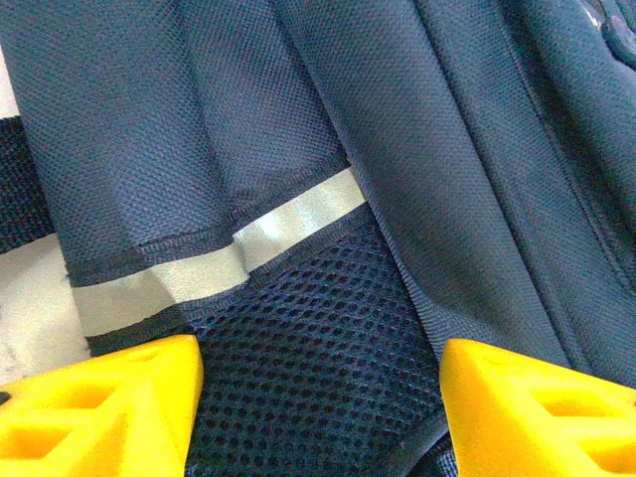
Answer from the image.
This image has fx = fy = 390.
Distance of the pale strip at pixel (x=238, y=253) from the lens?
0.103 meters
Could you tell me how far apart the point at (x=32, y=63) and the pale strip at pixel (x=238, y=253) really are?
0.062 meters
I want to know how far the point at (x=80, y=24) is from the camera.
0.086 meters
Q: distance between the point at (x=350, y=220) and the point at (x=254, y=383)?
0.051 meters
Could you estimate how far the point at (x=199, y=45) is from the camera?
0.097 meters
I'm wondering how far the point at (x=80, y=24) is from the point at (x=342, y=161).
0.070 meters
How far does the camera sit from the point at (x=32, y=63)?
0.083 meters
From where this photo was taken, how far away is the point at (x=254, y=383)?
0.099 meters
